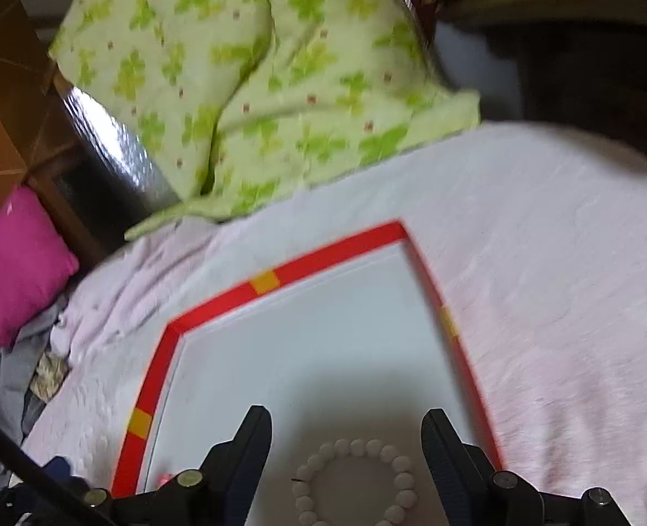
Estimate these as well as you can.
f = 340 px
Query: Estimate the distance that separates the surface at <378, 85> and the surface at <270, 508>. [millimetres] A rough figure will do. Answer in a sentence.
Result: The distance of the surface at <378, 85> from the surface at <270, 508> is about 747 millimeters.
Query: Looking at this photo, what's the depth of the surface at <504, 404> (millimetres)? A rough figure will do. Answer in a sentence.
Result: The camera is separated from the surface at <504, 404> by 155 millimeters.
Query: Which one is more in the foreground, the surface at <378, 85> or the surface at <168, 120>? Answer in a sentence.
Result: In this photo, of the surface at <378, 85> and the surface at <168, 120>, the one closer to the camera is the surface at <378, 85>.
Query: Length of the straight line joining the surface at <122, 278> and the surface at <168, 120> (millimetres)? A rough figure will do. Answer in a sentence.
Result: Measured in 3D, the distance from the surface at <122, 278> to the surface at <168, 120> is 457 millimeters.
Query: How far into the scene is the surface at <270, 508>, counting from the camera (millimetres)? A rough figure will do. Answer in a sentence.
Result: The surface at <270, 508> is at a depth of 155 millimeters.
Query: in the picture how much farther away the surface at <298, 244> is than the surface at <479, 397>
[millimetres] A rough figure will do. Answer in a sentence.
Result: Along the depth axis, the surface at <298, 244> lies beyond the surface at <479, 397> by 275 millimeters.
